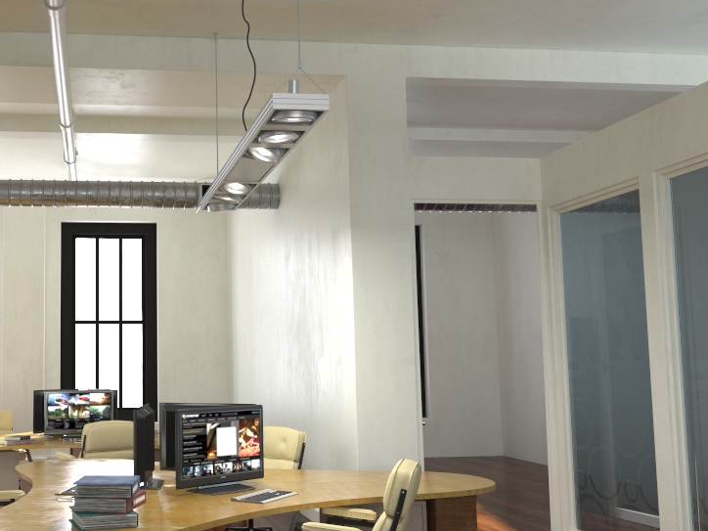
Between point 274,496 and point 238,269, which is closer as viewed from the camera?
point 274,496

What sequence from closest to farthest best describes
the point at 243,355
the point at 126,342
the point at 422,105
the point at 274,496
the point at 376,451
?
the point at 274,496, the point at 376,451, the point at 422,105, the point at 243,355, the point at 126,342

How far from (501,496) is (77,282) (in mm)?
13379

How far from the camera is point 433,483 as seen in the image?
6233 millimetres

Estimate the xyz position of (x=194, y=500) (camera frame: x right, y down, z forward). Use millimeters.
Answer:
(-981, 1457, 5277)

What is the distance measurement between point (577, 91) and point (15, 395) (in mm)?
9029

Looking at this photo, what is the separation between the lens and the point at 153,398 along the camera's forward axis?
1392 cm

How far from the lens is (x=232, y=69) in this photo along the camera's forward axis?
7590 mm

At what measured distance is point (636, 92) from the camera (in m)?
10.1

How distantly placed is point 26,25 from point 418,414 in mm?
4716

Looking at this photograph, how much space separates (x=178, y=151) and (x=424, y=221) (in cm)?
540

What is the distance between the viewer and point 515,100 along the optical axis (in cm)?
1007

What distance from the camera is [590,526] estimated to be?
25.2 feet

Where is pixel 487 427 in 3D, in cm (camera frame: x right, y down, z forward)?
(220, 276, 1537)

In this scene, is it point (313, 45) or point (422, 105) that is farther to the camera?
point (422, 105)

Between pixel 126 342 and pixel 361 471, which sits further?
pixel 126 342

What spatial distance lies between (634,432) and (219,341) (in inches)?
325

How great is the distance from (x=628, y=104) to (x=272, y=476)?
638 cm

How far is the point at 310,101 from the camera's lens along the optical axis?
14.9 ft

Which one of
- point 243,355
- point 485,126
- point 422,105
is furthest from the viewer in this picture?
point 243,355

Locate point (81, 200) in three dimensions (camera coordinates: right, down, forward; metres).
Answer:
(-3.17, -0.76, 9.81)

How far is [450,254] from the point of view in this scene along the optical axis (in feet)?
51.0

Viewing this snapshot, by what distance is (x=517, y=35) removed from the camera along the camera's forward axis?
809 centimetres
